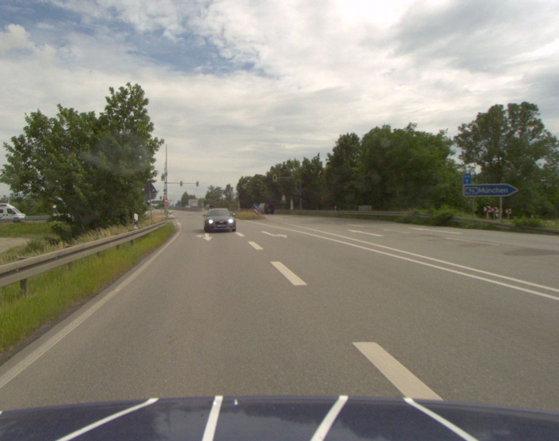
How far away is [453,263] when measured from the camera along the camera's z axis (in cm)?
1050

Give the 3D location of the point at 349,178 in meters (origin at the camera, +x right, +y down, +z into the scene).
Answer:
(7.70, -4.89, 44.83)

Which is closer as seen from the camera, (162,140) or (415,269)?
(415,269)

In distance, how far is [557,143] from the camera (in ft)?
189

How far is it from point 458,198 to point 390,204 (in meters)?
8.32

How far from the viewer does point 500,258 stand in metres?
11.3

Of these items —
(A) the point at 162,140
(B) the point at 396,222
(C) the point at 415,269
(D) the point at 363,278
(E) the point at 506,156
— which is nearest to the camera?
(D) the point at 363,278

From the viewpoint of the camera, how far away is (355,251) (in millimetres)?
13215

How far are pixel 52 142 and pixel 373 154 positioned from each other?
25.3m

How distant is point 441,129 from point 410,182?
549 centimetres

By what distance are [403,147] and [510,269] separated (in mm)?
22161

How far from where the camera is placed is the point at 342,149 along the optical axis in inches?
1794

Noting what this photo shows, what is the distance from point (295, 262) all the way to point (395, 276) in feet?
9.49

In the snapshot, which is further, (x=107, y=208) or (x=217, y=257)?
(x=107, y=208)

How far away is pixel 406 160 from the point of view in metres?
30.5

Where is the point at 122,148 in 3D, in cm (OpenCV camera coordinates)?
(-868, -391, 1890)

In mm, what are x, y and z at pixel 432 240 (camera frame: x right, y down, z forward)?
(6070, 804, 16488)

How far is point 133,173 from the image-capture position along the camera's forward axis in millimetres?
18721

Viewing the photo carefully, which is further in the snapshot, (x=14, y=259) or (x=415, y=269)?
(x=14, y=259)

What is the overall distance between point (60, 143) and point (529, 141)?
6232 cm

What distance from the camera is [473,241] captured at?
1587 cm

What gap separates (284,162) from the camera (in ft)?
215

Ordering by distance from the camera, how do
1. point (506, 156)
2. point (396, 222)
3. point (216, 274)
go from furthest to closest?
point (506, 156), point (396, 222), point (216, 274)
